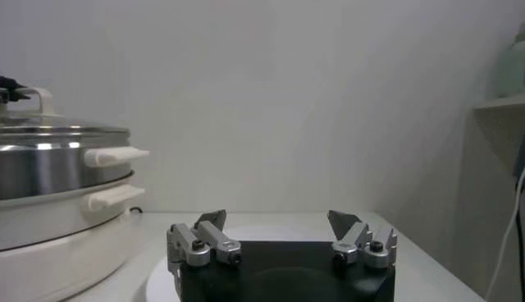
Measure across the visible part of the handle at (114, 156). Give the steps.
Real size: about 8.8 cm
Edge pixels: (84, 158), (147, 154)
Apparent size = sqrt((147 - 84)^2 + (158 - 154)^2) = 63 px
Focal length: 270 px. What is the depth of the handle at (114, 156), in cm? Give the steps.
Depth = focal length * real size / apparent size = 270 * 8.8 / 63 = 37.7 cm
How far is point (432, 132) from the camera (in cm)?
71.2
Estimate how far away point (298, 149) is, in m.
0.716
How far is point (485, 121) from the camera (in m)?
0.710
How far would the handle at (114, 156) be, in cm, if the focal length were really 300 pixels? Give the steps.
Depth = focal length * real size / apparent size = 300 * 8.8 / 63 = 41.9 cm
